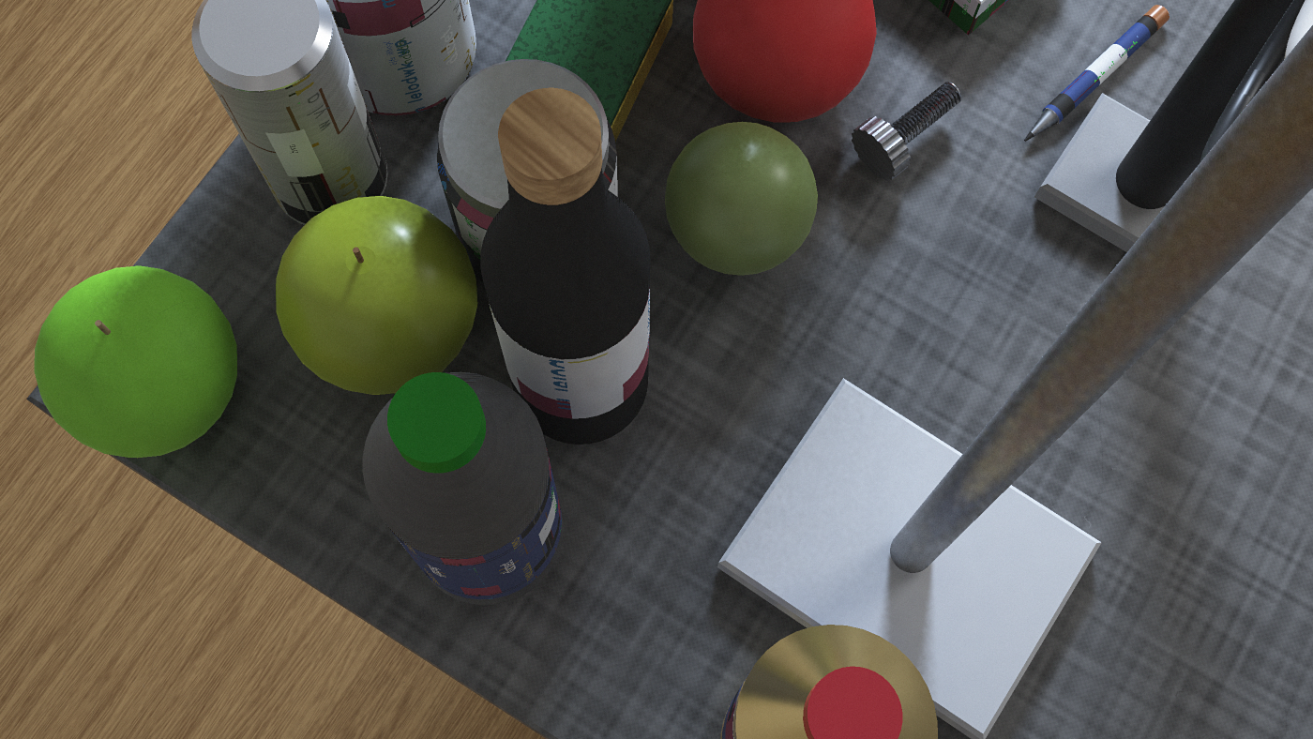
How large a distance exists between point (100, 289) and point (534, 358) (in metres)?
0.186

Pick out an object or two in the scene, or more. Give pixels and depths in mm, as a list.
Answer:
- bottle (466,485): 475 mm
- can (292,99): 546 mm

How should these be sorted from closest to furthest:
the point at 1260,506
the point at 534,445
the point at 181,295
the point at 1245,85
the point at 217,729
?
the point at 1245,85
the point at 534,445
the point at 181,295
the point at 1260,506
the point at 217,729

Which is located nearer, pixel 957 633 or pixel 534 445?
pixel 534 445

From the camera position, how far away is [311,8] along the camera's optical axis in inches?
21.35

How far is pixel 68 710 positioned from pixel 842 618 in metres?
1.001

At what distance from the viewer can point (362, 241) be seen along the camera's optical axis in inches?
22.61

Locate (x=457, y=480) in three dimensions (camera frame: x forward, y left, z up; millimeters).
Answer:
(472, 65, -36)

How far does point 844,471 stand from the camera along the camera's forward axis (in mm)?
610

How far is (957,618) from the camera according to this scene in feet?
1.939

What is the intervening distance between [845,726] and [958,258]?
0.276 m

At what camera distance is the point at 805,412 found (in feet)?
2.080

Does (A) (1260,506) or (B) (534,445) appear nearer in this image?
(B) (534,445)

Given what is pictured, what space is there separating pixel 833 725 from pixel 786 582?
147 mm

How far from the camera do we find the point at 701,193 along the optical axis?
0.602m

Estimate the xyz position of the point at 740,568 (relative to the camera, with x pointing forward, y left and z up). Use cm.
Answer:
(59.6, -3.5, -8.3)

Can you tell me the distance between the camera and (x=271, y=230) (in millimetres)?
659

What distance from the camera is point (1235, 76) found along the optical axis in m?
0.542
